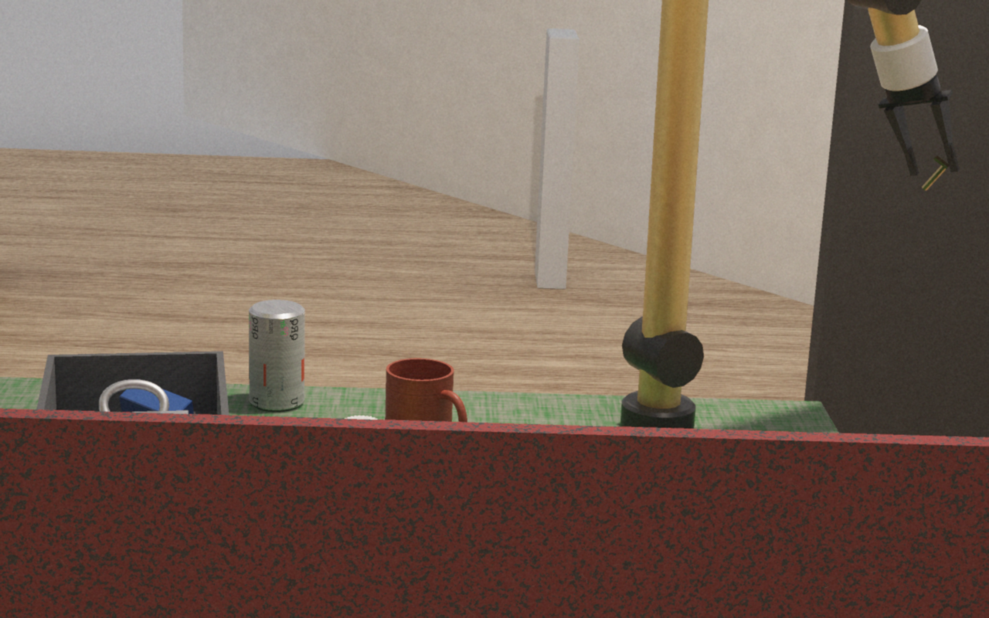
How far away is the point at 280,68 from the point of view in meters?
6.572

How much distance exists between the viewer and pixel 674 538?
1.429 metres

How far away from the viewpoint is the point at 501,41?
5626mm

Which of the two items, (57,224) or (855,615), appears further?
(57,224)

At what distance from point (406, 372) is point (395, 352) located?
2406 mm

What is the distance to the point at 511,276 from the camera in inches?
197.31

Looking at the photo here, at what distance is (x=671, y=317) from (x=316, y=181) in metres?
4.257

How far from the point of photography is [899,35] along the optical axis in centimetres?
200.8

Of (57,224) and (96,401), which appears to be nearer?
(96,401)

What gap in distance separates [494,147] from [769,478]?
438.7 cm

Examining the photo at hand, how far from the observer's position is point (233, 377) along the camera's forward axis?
408.6 cm

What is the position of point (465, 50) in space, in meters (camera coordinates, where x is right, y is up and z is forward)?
(-0.099, 0.881, 5.764)

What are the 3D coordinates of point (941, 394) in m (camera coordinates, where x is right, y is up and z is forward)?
(0.821, -0.157, 3.103)

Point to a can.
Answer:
(276, 355)

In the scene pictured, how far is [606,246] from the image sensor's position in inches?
211.92

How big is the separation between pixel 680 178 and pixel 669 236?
0.069 m

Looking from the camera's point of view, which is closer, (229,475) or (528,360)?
(229,475)

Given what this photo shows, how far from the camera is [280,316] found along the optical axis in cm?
197.5
